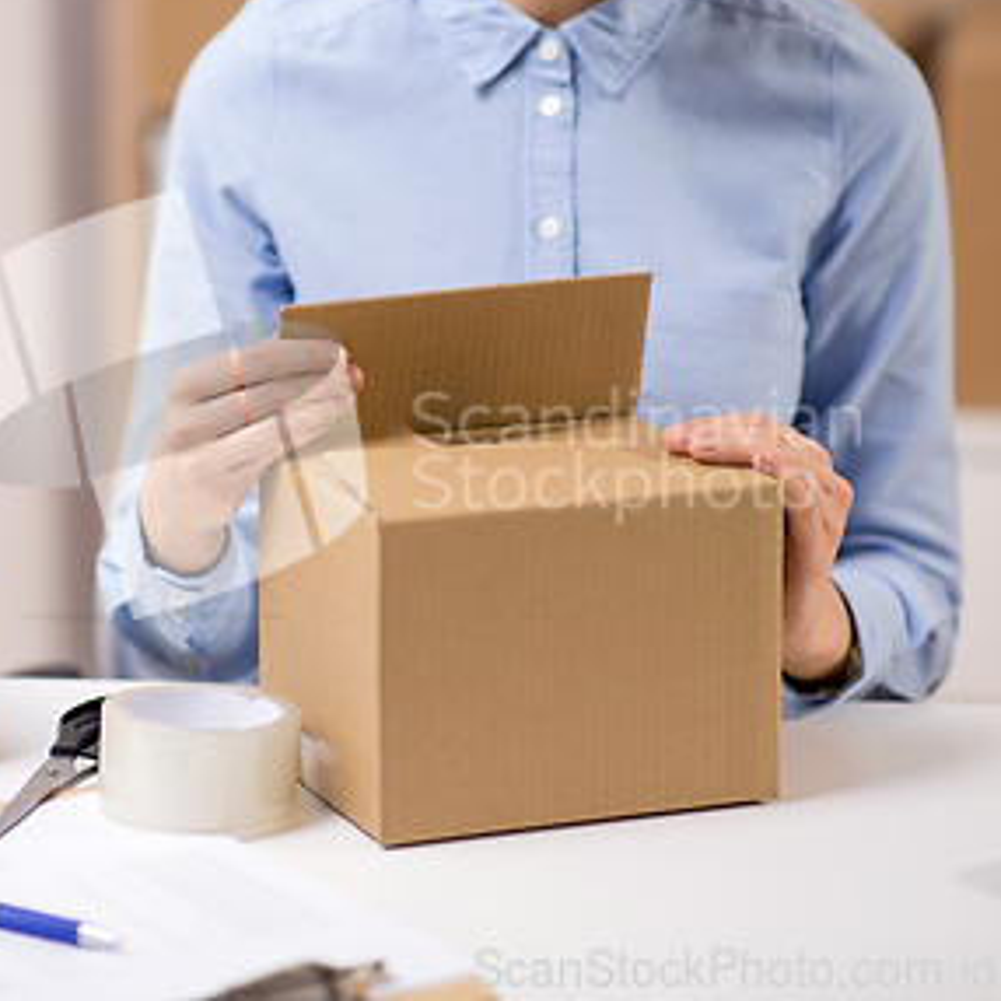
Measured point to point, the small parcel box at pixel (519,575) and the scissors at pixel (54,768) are 0.9 feet apart.
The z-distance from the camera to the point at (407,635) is 4.6 feet.
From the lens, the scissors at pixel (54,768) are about 5.0 feet away.
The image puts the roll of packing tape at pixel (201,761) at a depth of 4.7 feet.
